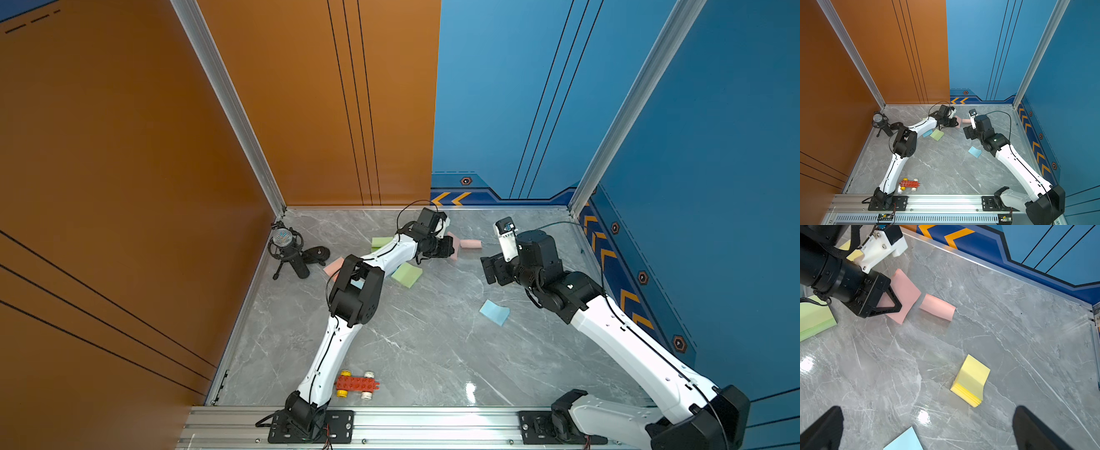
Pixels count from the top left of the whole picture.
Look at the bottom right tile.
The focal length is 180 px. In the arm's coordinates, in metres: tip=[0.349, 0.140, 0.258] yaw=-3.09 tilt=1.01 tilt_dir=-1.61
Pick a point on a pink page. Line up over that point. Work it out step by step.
Pink page: at (936, 307)
Where the gripper would land: (905, 425)
Error right in the image ~ 0.053 m
Error up in the image ~ 0.217 m
Image right, in the arm's axes = (cos(yaw), sin(yaw)) = (cos(-3.09), sin(-3.09)) = (-0.999, -0.052)
Image up, in the arm's axes = (-sin(yaw), cos(yaw)) = (0.052, -0.999)
Move = error right * image right + error up * image up = 0.053 * (-0.999, -0.052) + 0.217 * (0.052, -0.999) = (-0.042, -0.220) m
Target = tip + move = (0.349, 0.140) + (-0.042, -0.220) = (0.307, -0.080) m
Distance to move = sqrt((-0.042)**2 + (-0.220)**2) = 0.224 m
Lined up before moving (within 0.02 m)? 0.224 >= 0.02, so no
